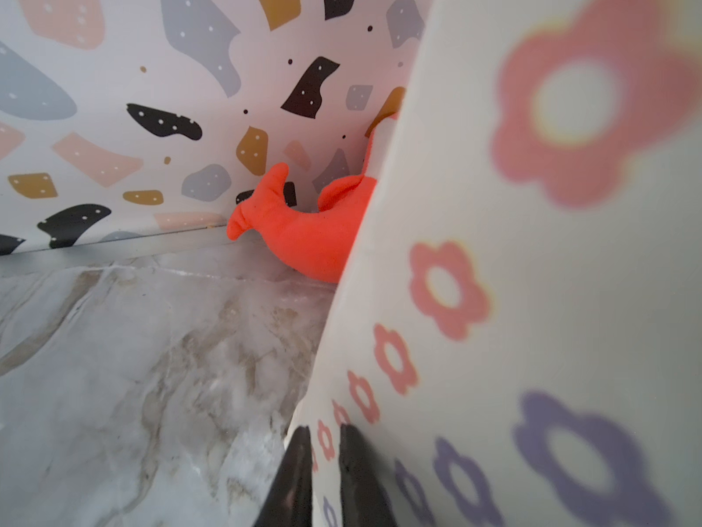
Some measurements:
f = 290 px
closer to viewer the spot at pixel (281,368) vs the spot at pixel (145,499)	the spot at pixel (145,499)
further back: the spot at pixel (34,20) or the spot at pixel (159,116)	the spot at pixel (159,116)
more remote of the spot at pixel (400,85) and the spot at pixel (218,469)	the spot at pixel (400,85)
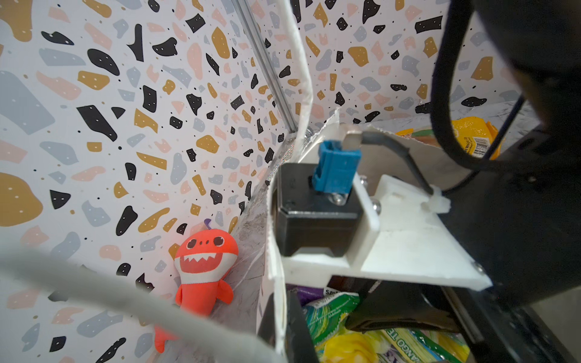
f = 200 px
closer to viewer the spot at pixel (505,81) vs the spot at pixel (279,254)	the spot at pixel (279,254)
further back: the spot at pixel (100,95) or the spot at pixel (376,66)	the spot at pixel (376,66)
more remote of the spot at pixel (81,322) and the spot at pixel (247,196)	the spot at pixel (247,196)
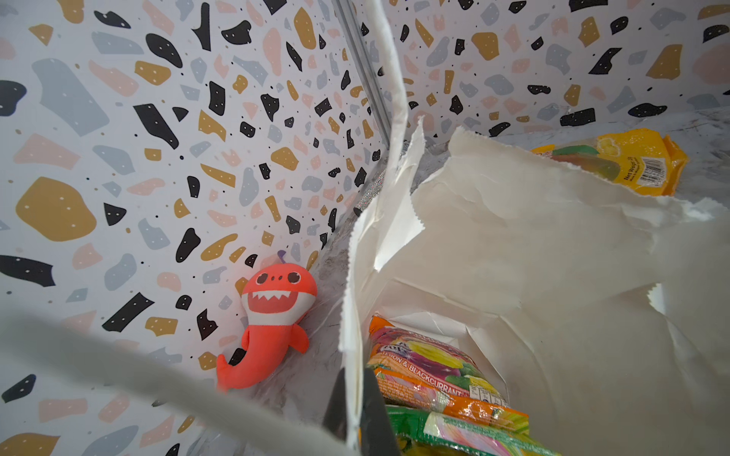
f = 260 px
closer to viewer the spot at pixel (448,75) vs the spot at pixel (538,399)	the spot at pixel (538,399)
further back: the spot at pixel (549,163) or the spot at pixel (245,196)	the spot at pixel (245,196)
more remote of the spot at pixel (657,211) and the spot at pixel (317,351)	the spot at pixel (317,351)
